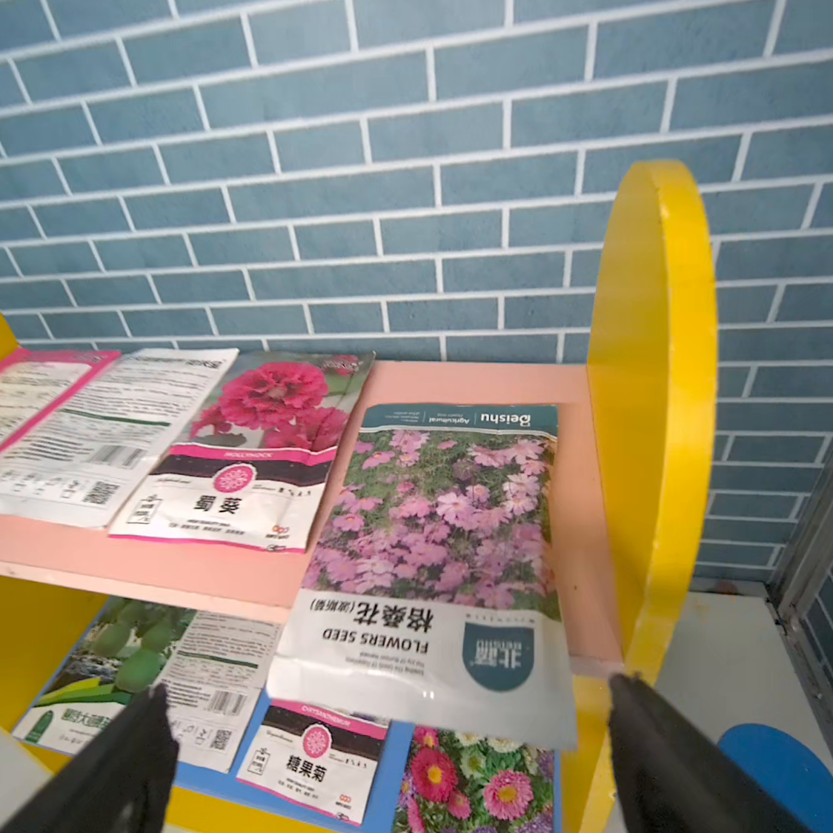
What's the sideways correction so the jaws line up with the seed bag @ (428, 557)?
2.2cm to the right
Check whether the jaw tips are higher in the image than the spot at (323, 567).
no
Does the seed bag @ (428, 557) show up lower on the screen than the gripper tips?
no
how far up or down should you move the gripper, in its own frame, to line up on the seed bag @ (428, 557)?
6.9cm down
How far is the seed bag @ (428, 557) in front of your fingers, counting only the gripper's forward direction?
11.7cm
